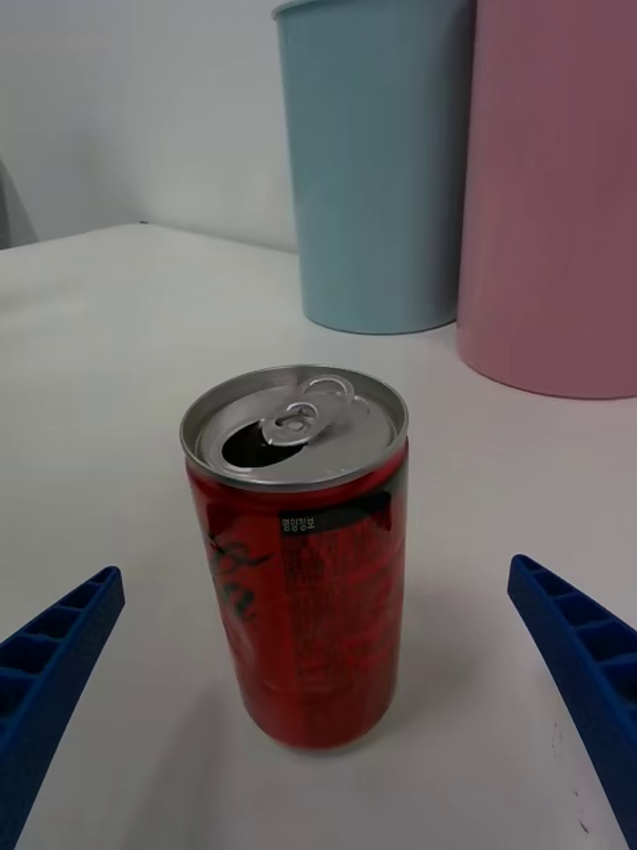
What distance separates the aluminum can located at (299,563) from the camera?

I'd estimate 11.0 cm.

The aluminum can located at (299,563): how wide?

About 4.9 cm, judging by the image.

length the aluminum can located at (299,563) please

I make the aluminum can located at (299,563) about 10.9 cm.

